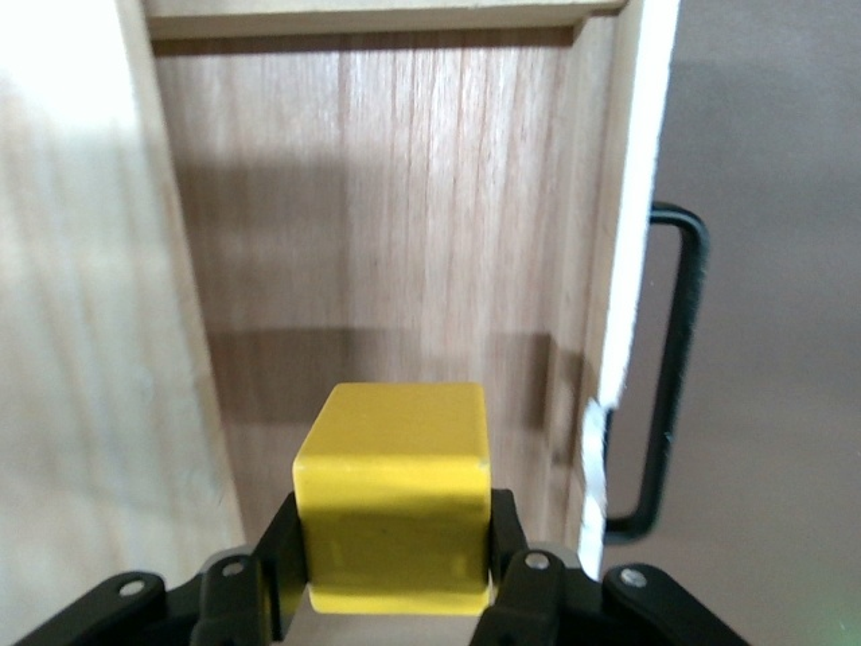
The yellow block is approximately five centimetres in width.
